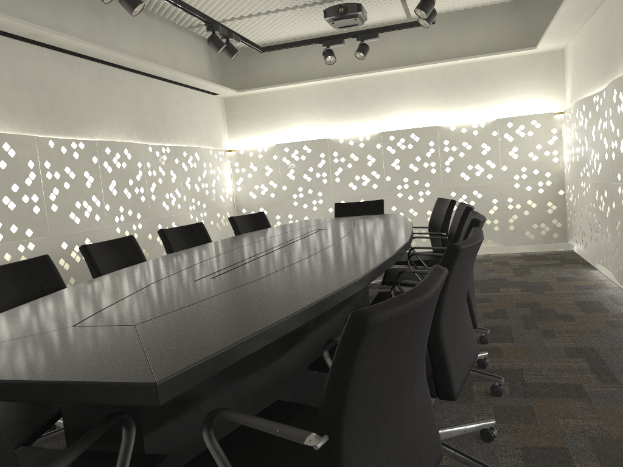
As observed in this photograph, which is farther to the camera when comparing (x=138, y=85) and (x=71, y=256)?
(x=138, y=85)

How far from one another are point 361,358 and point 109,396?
0.43 m

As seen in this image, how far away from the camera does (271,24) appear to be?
5202mm

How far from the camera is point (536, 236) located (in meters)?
5.49

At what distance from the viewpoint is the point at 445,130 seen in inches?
222

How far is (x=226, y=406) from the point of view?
1.52m

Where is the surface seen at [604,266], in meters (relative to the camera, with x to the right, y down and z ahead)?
(2.21, 0.25, 4.08)

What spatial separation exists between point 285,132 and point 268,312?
5.14 meters

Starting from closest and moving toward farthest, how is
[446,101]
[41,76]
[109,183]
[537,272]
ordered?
[41,76] → [109,183] → [537,272] → [446,101]

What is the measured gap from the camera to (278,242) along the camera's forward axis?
281 cm

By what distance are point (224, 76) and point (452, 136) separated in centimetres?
274

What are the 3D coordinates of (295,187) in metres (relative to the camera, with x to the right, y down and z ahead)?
(-0.18, -0.52, 6.15)

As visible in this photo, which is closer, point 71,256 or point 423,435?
point 423,435

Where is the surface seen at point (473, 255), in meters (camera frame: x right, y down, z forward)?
(0.48, 0.07, 1.59)

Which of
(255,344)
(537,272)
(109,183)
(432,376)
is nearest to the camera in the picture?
(255,344)

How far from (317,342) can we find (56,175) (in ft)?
8.38

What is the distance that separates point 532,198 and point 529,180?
0.61 ft

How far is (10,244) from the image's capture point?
325cm

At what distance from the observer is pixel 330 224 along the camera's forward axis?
367 centimetres

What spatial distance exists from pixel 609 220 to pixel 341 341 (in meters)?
3.56

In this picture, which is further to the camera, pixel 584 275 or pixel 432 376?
pixel 584 275

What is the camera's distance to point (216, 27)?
143 inches

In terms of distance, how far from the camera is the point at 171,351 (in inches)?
41.5
